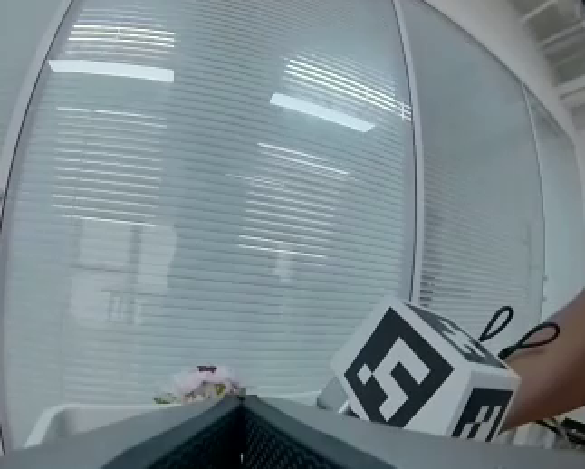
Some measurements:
Question: Could you estimate how far the spot at <299, 67> is from the camera? Roughly is fine.
Answer: 735mm.

Question: the depth at the spot at <446, 397>? Roughly is fine.
Answer: 99mm.

Question: From where the camera stands, is the spot at <267, 40> or the spot at <422, 274> closer?
Answer: The spot at <267, 40>.

Question: Is the spot at <109, 408> or the spot at <40, 191> the nearer one?
Answer: The spot at <109, 408>.

Question: Work out how far the spot at <446, 397> is from the spot at <267, 40>. Roughly is fine.
Answer: 876mm.

